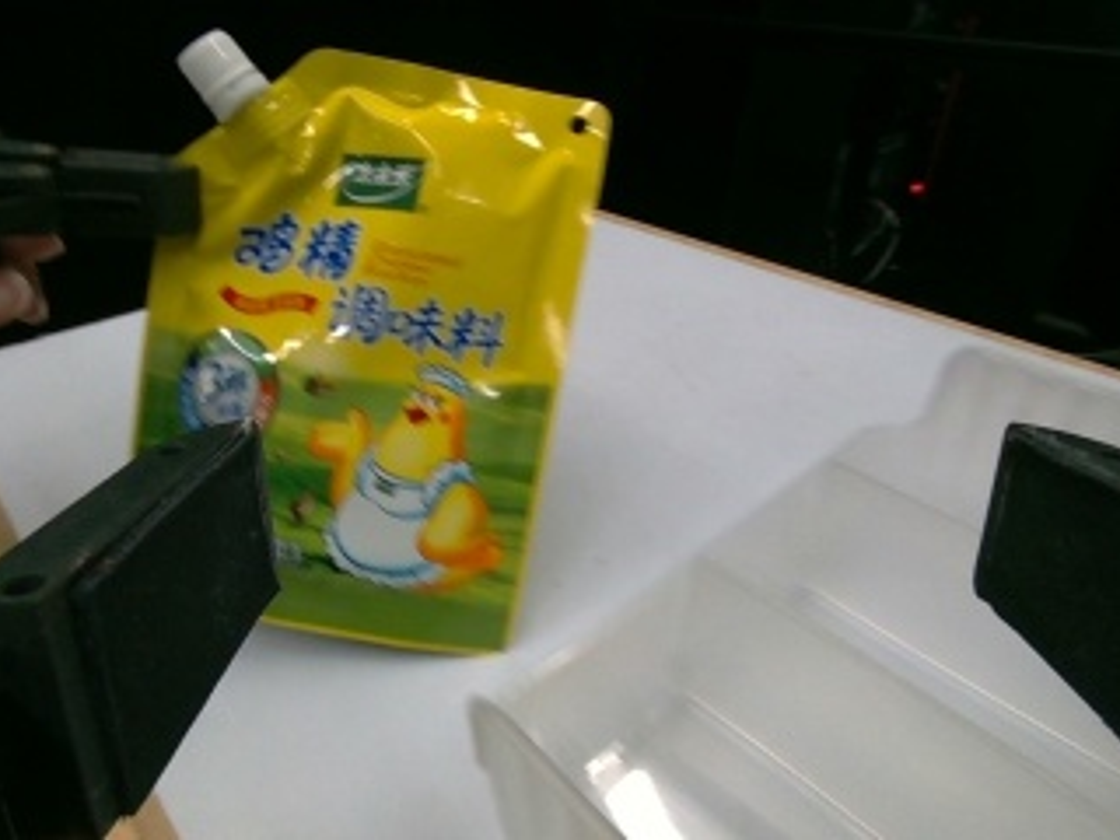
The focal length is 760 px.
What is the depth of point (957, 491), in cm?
29.4
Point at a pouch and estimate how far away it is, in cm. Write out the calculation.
Position in the image: (376, 351)
Edge pixels: (293, 628), (401, 65)
Size in pixels = √((401 − 293)² + (628 − 65)²) = 573 px
True size ≈ 19.9 cm
Distance = focal length × true size / size in pixels = 760 × 19.9 / 573 = 26.4 cm
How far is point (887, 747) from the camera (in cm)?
19.8
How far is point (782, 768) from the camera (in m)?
0.233
